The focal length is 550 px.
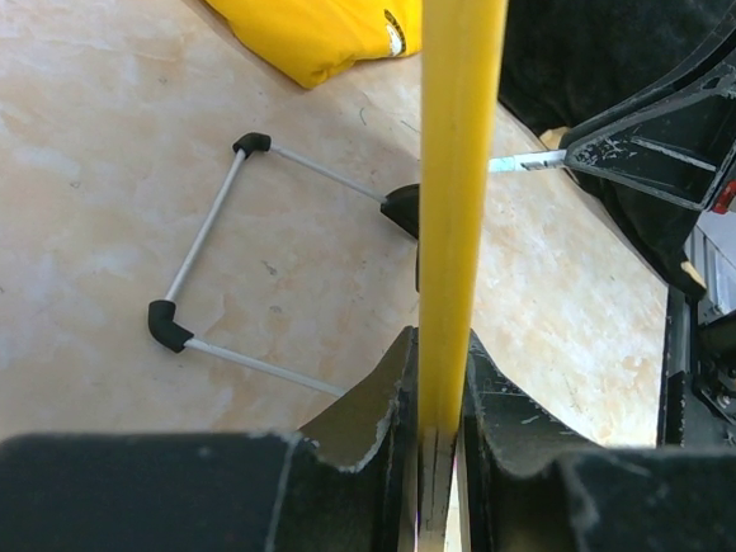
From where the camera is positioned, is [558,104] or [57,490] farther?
[558,104]

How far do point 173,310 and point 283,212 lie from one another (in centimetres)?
10.3

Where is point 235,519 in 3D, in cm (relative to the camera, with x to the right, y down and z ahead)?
(-0.7, 1.4, 3.3)

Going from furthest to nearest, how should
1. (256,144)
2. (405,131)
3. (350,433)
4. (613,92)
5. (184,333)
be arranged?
(613,92) → (405,131) → (256,144) → (184,333) → (350,433)

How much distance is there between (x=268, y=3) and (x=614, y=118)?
26.9 centimetres

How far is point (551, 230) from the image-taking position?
52.0 centimetres

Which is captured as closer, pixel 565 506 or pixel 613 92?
pixel 565 506

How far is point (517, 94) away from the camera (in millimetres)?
618

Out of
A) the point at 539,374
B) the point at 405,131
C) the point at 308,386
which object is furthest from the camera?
the point at 405,131

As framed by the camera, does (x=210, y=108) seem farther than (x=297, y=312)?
Yes

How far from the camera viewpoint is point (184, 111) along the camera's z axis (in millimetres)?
341

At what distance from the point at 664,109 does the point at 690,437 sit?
330 mm

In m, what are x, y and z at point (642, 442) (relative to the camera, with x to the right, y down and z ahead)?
(0.221, 0.134, 0.417)

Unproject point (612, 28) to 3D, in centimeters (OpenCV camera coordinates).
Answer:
(25.5, -25.9, 53.9)

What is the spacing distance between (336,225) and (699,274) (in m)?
0.58

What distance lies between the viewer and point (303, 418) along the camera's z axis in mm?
275

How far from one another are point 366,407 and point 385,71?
1.504 ft

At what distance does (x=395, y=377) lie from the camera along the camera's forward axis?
109 millimetres

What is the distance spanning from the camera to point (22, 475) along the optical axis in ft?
0.12

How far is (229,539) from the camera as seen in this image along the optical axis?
0.105ft

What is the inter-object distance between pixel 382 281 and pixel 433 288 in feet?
0.94

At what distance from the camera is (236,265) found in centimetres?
30.2

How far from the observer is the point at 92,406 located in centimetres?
22.9
